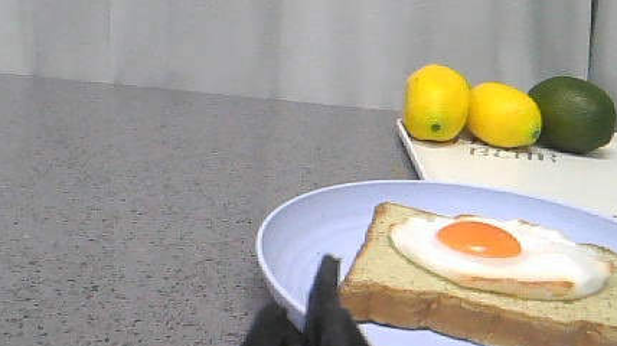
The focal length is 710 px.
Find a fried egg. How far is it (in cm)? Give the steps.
Location: (509, 257)
Endpoints: (391, 233), (609, 275)
Span in pixels = √((609 − 391)² + (275 − 233)²) = 222 px
Real span ≈ 10.3 cm
Distance from the camera = focal length × real span / span in pixels = 710 × 10.3 / 222 = 32.9 cm
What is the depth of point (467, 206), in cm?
44.2
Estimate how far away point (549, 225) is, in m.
0.427
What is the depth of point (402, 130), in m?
0.643
